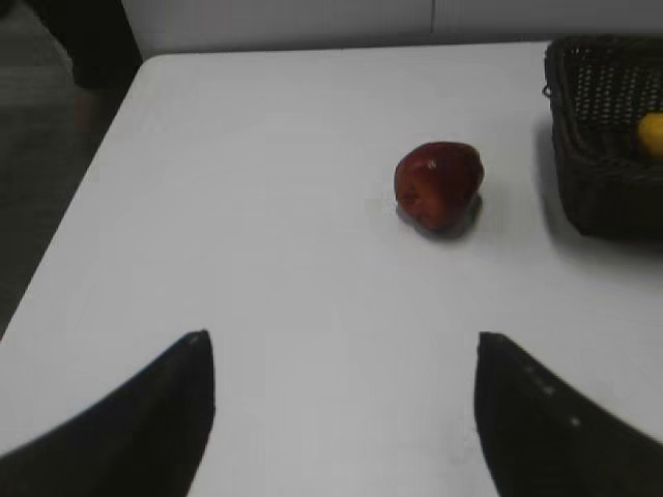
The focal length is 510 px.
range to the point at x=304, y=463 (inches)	13.3
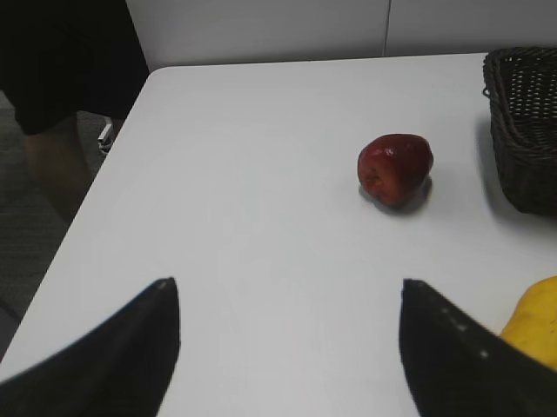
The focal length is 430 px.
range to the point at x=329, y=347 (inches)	14.3
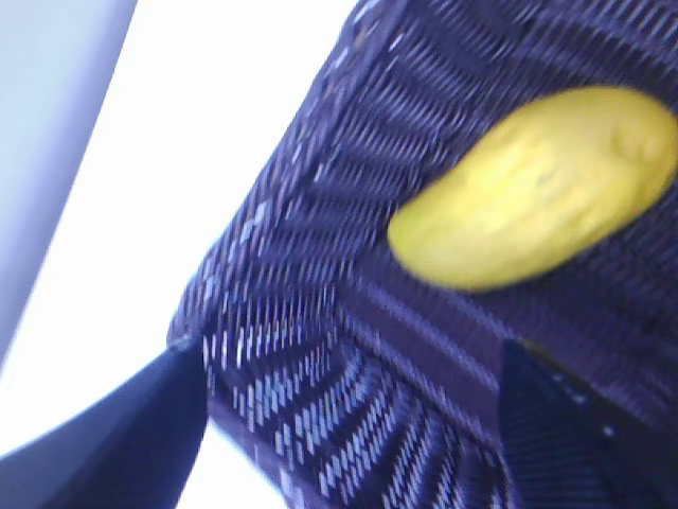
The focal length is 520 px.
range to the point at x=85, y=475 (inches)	2.7
